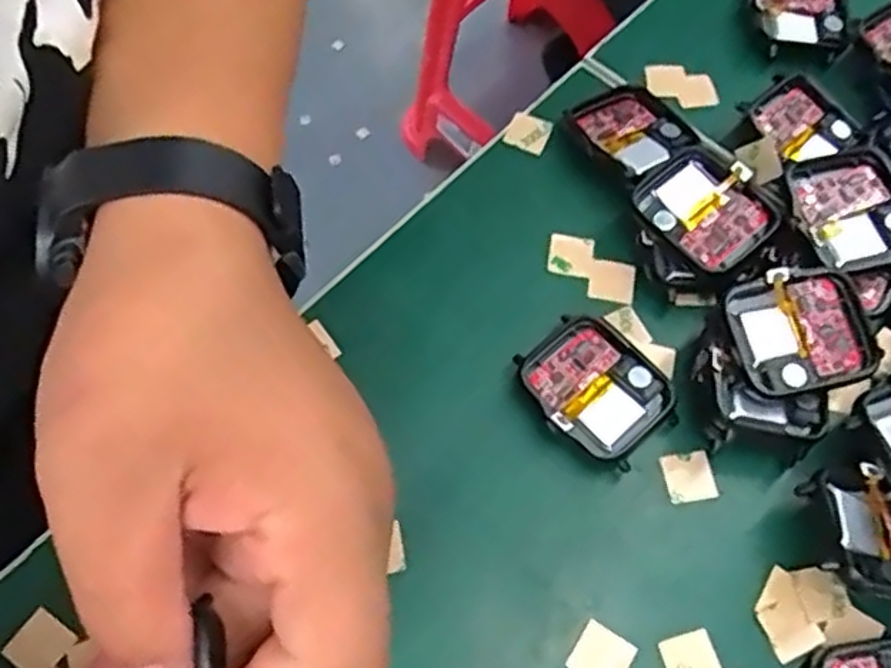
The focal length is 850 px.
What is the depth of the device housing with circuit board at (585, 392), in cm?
27.1
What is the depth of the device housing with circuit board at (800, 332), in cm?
25.9
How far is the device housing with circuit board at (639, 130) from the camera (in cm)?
31.2
